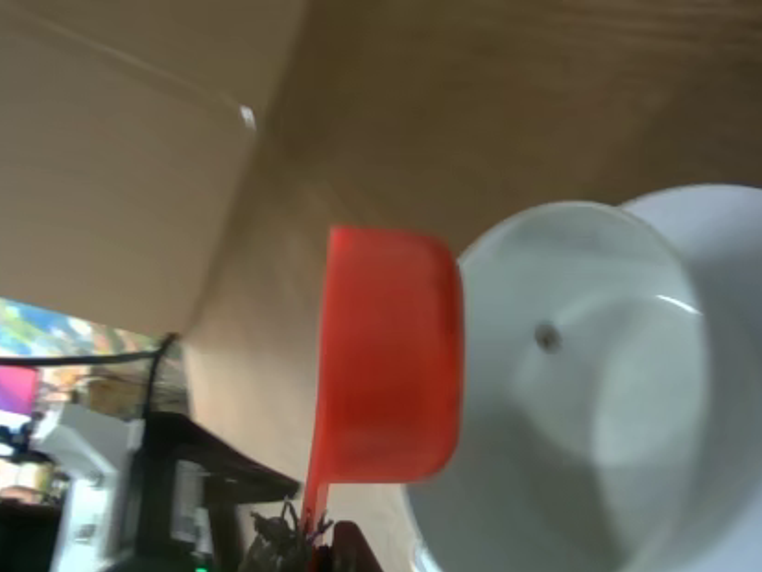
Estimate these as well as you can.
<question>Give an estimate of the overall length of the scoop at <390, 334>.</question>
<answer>approx. 5.2 cm</answer>
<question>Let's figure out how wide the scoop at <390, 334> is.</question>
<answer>approx. 2.7 cm</answer>
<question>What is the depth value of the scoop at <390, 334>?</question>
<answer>approx. 11.6 cm</answer>
